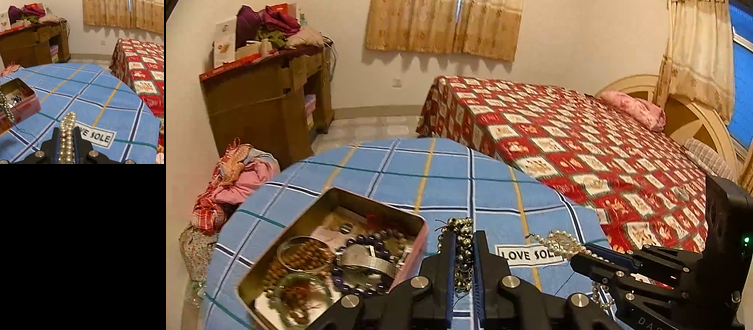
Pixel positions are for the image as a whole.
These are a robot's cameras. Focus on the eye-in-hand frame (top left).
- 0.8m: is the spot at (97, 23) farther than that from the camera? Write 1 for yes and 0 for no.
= 1
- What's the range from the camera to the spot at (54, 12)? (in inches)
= 77.3
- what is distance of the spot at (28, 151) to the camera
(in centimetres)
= 17.0
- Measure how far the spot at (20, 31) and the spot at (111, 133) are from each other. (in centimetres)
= 131.0
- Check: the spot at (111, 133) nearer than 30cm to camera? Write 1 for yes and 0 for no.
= 1
